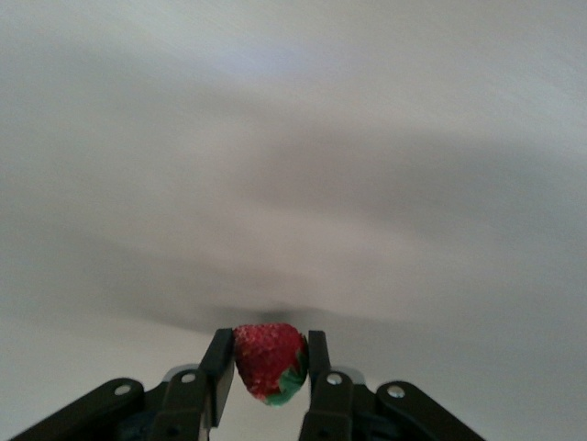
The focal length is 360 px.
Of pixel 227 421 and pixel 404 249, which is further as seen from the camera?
pixel 227 421

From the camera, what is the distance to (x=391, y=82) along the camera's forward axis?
0.133 meters

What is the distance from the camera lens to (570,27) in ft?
0.402

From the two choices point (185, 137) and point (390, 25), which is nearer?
point (390, 25)

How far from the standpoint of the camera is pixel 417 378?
0.598 feet

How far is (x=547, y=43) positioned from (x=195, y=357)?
8.14 inches

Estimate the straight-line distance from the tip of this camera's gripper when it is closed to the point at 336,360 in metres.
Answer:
0.038

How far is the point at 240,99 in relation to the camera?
5.50 inches

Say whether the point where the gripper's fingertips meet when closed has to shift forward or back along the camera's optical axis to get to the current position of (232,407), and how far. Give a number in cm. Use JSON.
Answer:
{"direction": "forward", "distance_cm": 3.5}

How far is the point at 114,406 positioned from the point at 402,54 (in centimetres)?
15.0

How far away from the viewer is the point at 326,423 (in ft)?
0.296

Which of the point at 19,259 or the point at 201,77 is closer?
the point at 201,77

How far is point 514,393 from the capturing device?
0.181 meters

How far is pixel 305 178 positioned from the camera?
14.9 cm

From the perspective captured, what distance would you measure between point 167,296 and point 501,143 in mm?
164

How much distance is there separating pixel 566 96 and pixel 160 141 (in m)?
0.158

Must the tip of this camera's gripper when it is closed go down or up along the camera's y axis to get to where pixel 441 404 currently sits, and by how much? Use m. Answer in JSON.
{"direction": "down", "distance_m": 0.037}

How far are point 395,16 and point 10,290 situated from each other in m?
0.220

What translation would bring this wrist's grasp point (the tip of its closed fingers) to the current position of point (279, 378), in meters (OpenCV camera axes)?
(0.004, 0.002, -0.024)

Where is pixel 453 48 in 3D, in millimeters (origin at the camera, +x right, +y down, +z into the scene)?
(57, -63, 127)

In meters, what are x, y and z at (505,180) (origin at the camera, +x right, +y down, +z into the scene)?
(0.085, -0.017, 0.143)

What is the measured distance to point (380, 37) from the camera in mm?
128

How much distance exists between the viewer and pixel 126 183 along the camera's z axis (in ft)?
0.512

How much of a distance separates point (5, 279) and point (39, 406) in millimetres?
87

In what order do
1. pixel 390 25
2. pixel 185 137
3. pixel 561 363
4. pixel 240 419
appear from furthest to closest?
1. pixel 240 419
2. pixel 561 363
3. pixel 185 137
4. pixel 390 25

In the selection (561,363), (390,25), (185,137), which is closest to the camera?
(390,25)

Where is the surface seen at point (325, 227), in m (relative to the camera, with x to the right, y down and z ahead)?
(0.013, 0.002, 0.156)
